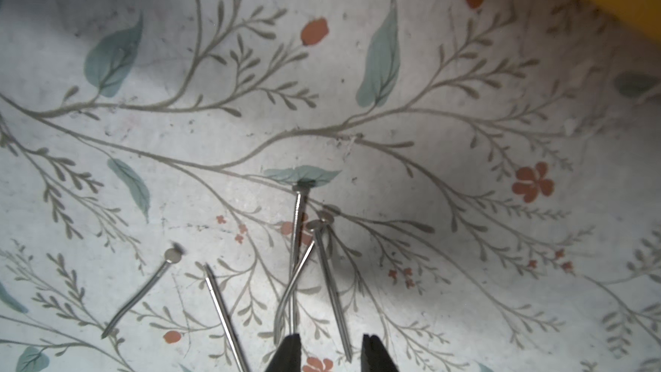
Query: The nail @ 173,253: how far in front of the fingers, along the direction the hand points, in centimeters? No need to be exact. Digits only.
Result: 3
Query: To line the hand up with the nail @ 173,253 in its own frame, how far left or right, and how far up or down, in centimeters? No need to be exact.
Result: left: 7, up: 2
